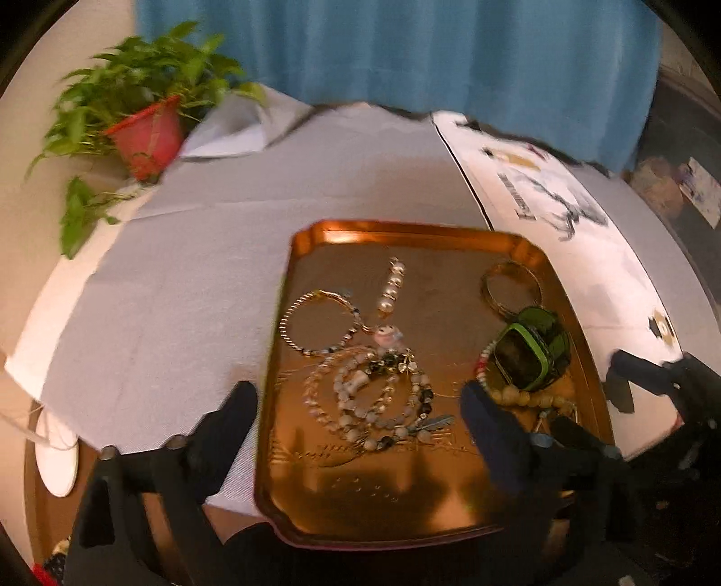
- Say whether the spot at x=449, y=298 sits closer to the lens than the spot at x=345, y=68 does.
1: Yes
2: No
- 1
- At what distance from the camera does the spot at x=267, y=445 appear?
1: 6.1 cm
2: 14.9 cm
3: 9.5 cm
4: 3.9 cm
- 2
- the depth at the spot at x=162, y=355?
1: 26.1 cm
2: 18.5 cm
3: 13.1 cm
- 2
- Less than 80 cm from the camera: is that where the spot at x=234, y=94 is?
1: No
2: Yes
- 2
- How far away does the spot at x=417, y=447 sit from the point where this was shot?
1: 15.5 cm
2: 7.9 cm
- 1
- Are the camera and the spot at x=185, y=331 separated by more than 30 cm?
1: No
2: Yes
- 1
